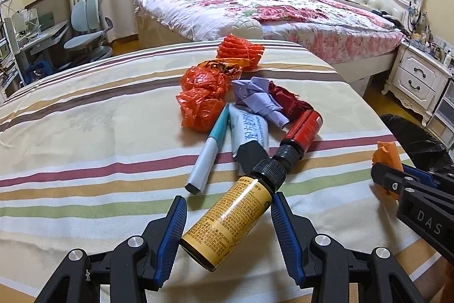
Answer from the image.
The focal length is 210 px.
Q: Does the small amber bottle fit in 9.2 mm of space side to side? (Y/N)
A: N
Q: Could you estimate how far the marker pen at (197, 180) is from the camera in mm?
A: 147 mm
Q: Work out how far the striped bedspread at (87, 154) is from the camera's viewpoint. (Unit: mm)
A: 182 mm
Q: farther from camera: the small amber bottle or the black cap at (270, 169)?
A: the black cap
